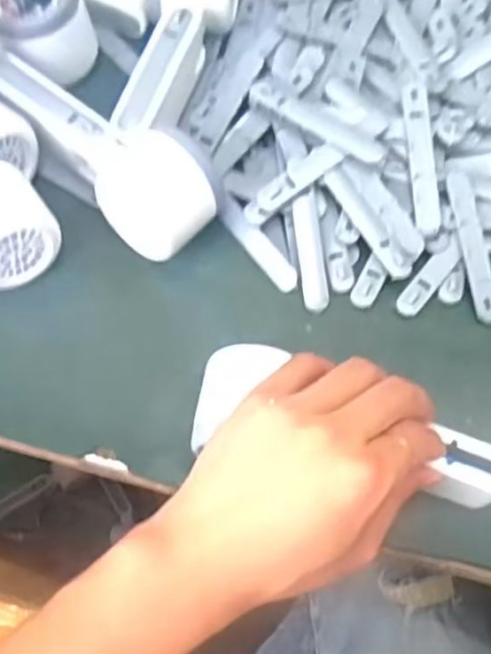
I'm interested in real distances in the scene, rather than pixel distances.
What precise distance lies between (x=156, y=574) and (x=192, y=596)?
18mm

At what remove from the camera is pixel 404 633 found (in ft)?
1.418

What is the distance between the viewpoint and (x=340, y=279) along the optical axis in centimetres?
42.8

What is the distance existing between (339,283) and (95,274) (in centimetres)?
14.9

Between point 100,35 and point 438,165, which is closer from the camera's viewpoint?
point 438,165

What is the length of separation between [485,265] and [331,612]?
0.259 m

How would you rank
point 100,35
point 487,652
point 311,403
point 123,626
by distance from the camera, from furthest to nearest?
point 100,35 > point 487,652 > point 311,403 > point 123,626

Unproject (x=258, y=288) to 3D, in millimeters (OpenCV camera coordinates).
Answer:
(8, -22, 430)

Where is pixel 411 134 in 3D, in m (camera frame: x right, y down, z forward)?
(0.103, -0.116, 0.444)

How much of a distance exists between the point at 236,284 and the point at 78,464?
0.468 feet

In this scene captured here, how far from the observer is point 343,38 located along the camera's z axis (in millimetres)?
484

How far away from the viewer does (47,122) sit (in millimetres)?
433

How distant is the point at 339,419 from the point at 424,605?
8.76 inches

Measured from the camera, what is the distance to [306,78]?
1.541 ft

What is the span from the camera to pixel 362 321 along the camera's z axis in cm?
42.5

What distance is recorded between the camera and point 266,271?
43.1 cm

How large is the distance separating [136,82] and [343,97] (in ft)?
0.418

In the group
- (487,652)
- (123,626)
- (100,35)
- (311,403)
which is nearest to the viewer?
(123,626)

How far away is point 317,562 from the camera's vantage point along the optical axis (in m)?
0.280

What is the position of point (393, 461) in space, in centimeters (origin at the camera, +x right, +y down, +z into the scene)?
(6.3, 5.7, 28.7)

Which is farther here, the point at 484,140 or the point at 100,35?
the point at 100,35

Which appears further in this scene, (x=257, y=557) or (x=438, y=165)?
(x=438, y=165)

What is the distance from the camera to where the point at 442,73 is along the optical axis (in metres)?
0.469
